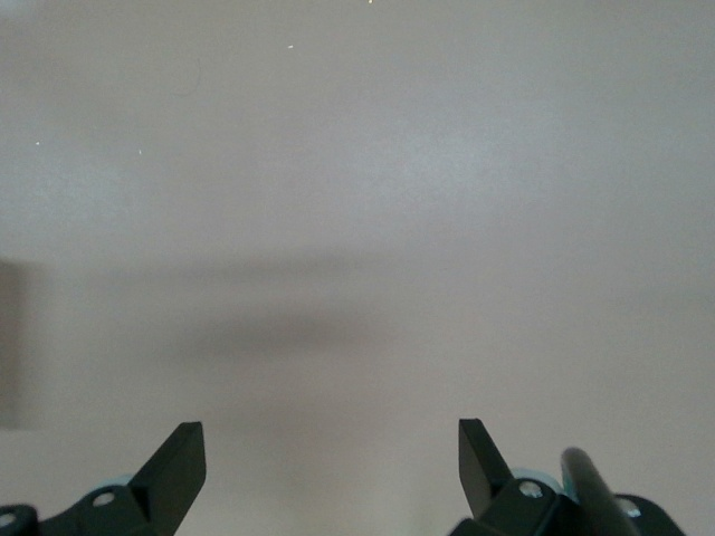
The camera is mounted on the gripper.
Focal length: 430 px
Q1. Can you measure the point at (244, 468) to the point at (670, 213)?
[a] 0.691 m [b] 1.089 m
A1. [a] 0.691 m

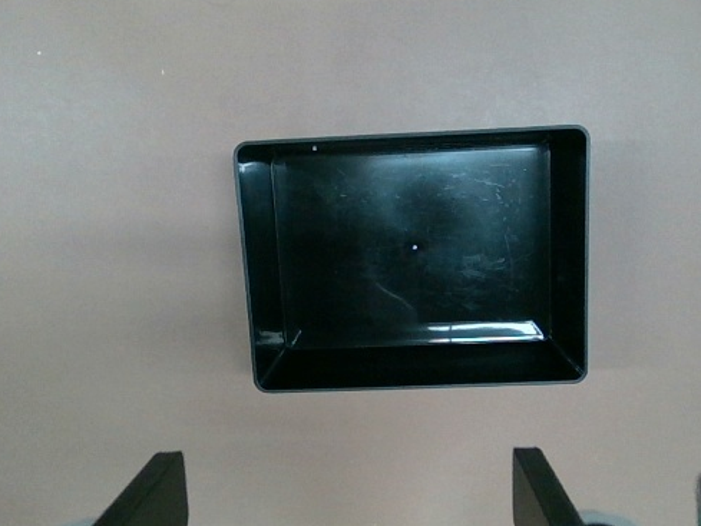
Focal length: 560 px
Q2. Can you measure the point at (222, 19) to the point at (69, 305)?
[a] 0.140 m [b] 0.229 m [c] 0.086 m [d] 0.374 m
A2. [d] 0.374 m

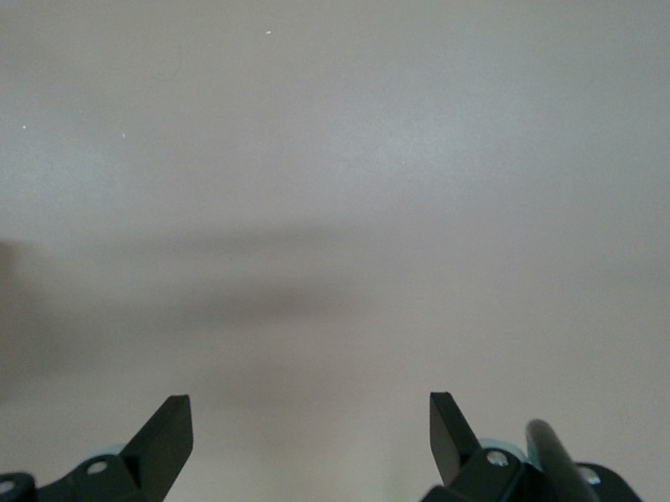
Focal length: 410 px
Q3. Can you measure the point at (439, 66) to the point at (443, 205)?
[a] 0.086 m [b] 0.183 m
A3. [b] 0.183 m

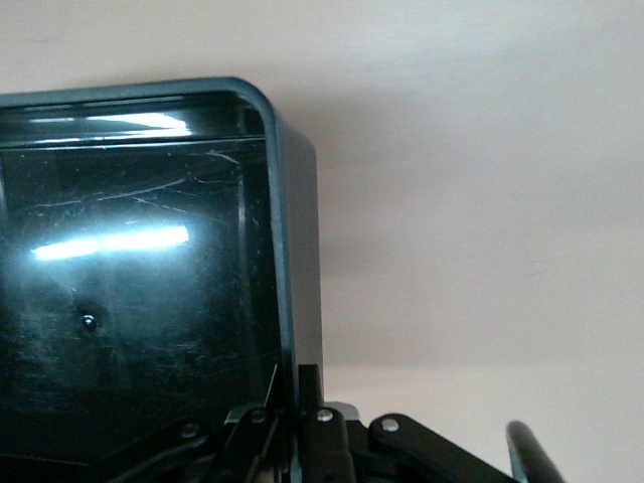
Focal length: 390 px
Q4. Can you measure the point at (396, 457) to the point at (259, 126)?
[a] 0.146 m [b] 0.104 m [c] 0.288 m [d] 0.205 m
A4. [a] 0.146 m

